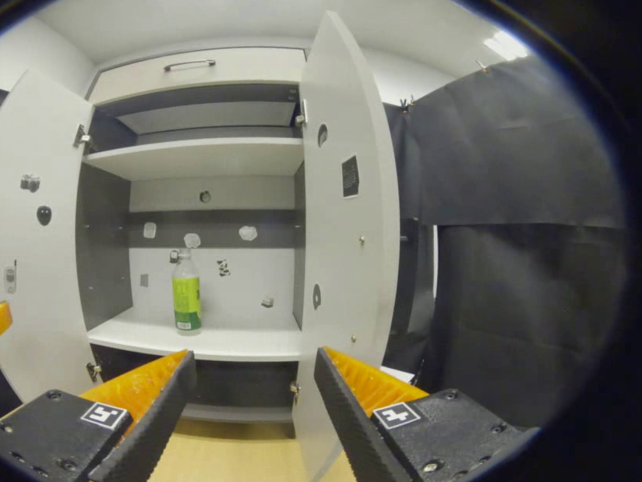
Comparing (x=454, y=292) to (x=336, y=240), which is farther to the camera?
(x=454, y=292)

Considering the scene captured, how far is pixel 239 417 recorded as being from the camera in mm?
412

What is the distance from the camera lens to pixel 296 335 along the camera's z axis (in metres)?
0.53

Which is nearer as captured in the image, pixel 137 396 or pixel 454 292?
pixel 137 396

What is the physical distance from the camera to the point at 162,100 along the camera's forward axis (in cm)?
39.8

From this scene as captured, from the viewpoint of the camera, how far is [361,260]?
218 mm

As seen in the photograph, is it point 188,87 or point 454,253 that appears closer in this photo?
point 188,87

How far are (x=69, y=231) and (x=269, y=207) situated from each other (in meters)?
0.52

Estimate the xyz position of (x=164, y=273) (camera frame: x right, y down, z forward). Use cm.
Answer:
(-44.6, 10.4, 60.7)

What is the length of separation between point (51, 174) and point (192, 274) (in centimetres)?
39.1

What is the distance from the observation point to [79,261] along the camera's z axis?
32.2 cm

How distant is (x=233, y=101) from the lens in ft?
1.62

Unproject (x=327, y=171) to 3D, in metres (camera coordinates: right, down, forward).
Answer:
(0.012, -0.102, 0.319)

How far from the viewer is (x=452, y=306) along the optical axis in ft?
2.96

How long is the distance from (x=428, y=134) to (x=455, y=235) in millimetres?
525

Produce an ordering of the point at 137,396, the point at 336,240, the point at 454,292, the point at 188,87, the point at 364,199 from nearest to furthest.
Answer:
the point at 137,396 < the point at 364,199 < the point at 336,240 < the point at 188,87 < the point at 454,292

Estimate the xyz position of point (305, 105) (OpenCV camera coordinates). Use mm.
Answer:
(-11, -289, 411)

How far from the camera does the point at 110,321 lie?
41.7 cm

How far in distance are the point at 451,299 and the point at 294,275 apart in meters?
0.68

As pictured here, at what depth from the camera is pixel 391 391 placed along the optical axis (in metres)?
0.09

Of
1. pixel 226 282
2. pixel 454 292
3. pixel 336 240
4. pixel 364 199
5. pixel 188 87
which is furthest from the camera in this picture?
pixel 454 292

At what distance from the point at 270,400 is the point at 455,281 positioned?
0.82m

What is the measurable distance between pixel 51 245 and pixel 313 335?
1.601ft
